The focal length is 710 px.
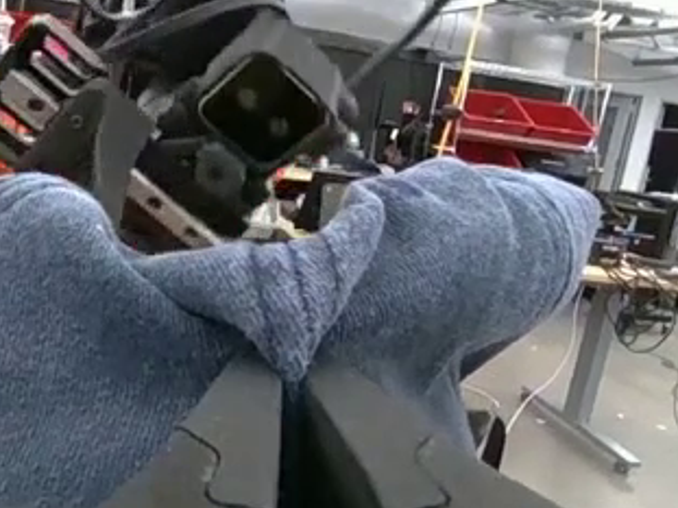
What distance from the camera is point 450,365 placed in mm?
130

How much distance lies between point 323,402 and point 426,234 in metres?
0.05

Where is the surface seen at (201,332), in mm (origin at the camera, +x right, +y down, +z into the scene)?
(-21, 12, 104)

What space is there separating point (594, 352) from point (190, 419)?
10.677 ft

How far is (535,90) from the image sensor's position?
5902 mm

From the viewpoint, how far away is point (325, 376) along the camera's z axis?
0.09 m

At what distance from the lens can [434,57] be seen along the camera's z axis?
209.39 inches

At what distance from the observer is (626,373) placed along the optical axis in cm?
424.7

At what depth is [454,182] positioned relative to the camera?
0.14m

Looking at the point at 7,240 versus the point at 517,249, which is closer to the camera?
the point at 7,240

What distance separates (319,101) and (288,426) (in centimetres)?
21.6

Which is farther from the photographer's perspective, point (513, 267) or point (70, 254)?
point (513, 267)

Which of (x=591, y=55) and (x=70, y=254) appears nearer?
(x=70, y=254)

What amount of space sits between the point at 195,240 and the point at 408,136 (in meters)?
4.80

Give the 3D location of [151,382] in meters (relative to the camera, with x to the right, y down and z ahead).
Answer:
(-0.028, 0.020, 0.104)

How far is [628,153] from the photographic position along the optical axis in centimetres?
604.1

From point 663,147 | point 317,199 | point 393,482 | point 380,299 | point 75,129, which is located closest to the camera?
point 393,482

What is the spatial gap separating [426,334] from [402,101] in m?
5.17

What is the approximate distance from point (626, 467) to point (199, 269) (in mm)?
3157

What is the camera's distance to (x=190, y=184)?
0.950ft

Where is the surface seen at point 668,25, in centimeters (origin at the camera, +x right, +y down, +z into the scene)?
(249.0, -177.2, 595.2)

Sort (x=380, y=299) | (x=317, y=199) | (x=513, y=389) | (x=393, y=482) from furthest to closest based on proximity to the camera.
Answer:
(x=513, y=389), (x=317, y=199), (x=380, y=299), (x=393, y=482)

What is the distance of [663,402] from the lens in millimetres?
3916
